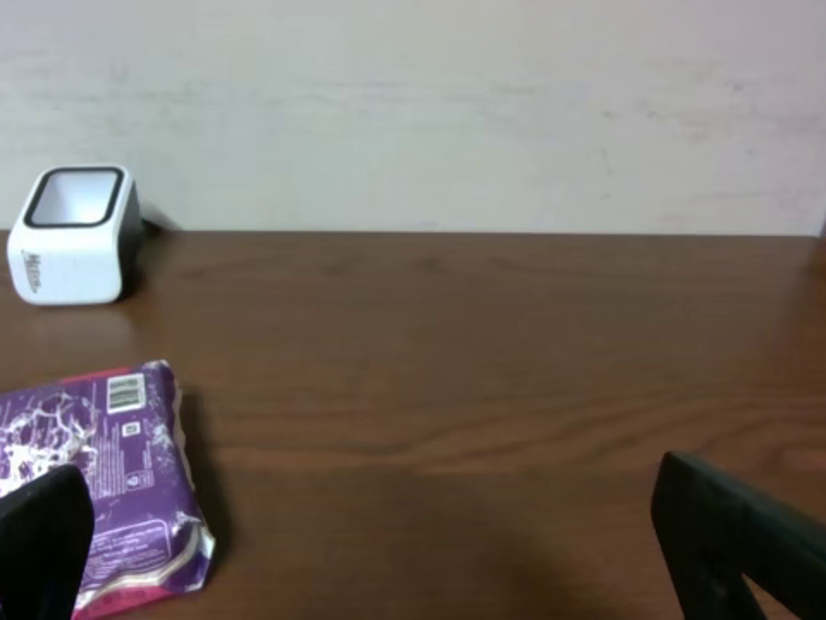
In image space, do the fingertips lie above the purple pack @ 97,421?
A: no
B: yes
A
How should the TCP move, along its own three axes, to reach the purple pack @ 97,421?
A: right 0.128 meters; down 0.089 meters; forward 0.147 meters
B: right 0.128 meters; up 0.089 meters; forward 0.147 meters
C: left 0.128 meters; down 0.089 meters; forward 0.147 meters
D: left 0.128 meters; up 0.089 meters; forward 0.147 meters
C
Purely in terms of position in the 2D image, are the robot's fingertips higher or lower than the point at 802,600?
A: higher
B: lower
A
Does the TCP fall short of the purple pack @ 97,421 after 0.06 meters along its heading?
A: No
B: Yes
B
